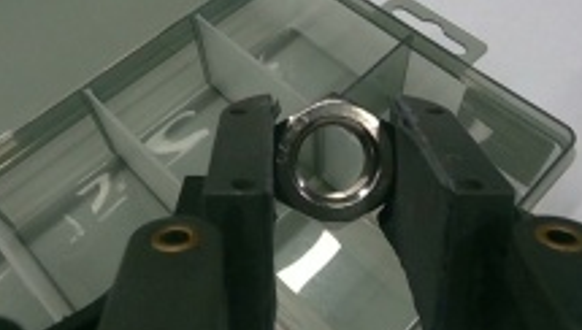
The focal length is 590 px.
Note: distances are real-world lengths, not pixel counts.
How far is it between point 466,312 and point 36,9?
258mm

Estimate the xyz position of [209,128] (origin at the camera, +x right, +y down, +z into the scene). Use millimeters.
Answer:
(-32, -15, 234)

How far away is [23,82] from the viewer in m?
0.245

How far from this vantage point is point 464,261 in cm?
6.5

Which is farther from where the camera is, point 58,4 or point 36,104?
point 58,4

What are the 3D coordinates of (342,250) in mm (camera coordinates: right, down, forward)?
(18, 29, 207)

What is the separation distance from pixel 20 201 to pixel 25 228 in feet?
0.038

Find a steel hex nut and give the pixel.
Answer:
[328, 155]

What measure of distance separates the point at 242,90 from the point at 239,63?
17 mm

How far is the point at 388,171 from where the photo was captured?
83 millimetres

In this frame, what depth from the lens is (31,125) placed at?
0.190 meters

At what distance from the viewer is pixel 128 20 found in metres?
0.261

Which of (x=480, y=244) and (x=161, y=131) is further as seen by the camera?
(x=161, y=131)

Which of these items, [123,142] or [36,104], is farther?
[36,104]

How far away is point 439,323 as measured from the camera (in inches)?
2.69

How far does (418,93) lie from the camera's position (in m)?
0.221

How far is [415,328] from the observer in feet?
0.494

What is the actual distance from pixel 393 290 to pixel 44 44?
181 millimetres
